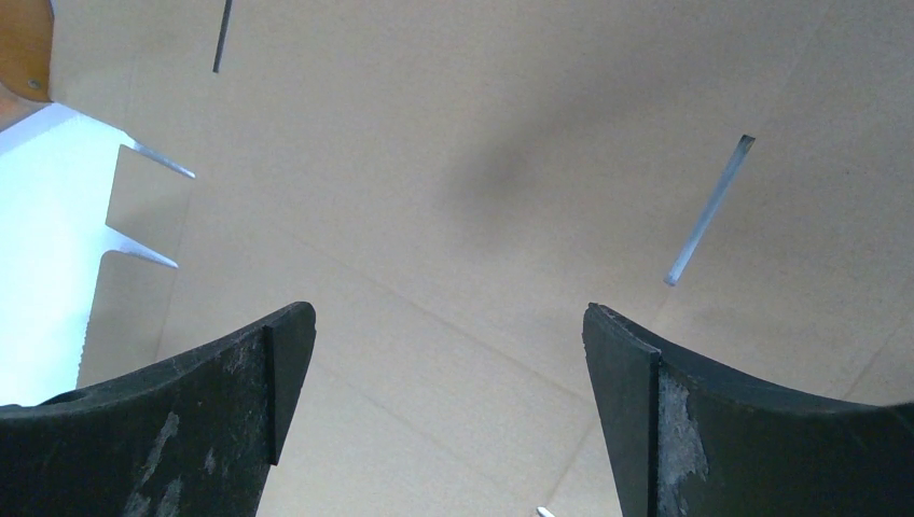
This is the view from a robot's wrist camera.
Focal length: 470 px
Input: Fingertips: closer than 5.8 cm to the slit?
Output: no
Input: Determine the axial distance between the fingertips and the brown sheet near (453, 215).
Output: 7 cm
